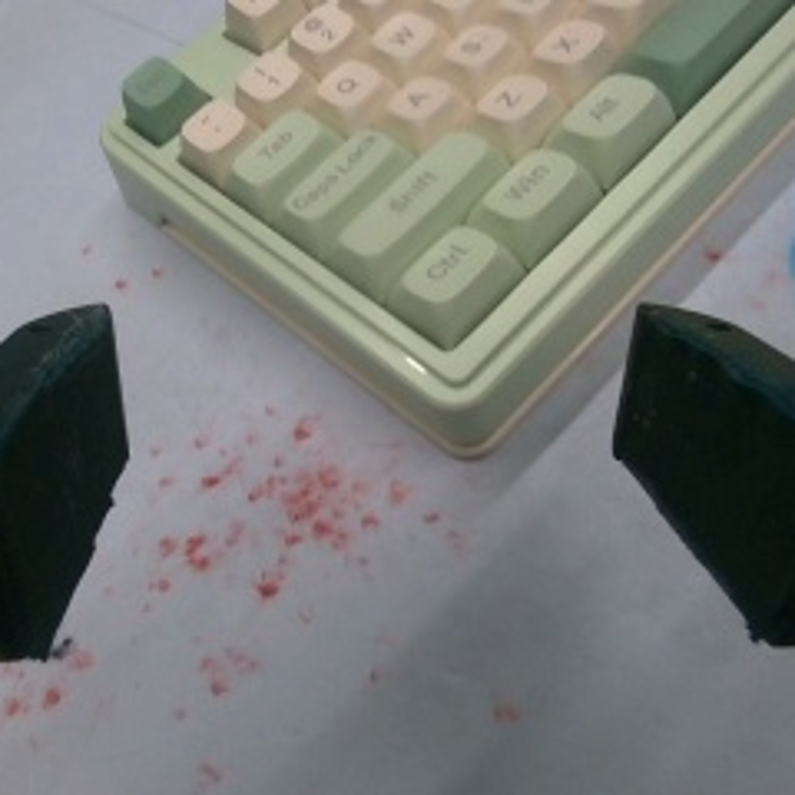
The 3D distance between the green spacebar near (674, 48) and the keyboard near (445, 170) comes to 2.1 in.
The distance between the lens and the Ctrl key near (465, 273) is 5.4 in.
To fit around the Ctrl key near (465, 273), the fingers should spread 0.9 in.
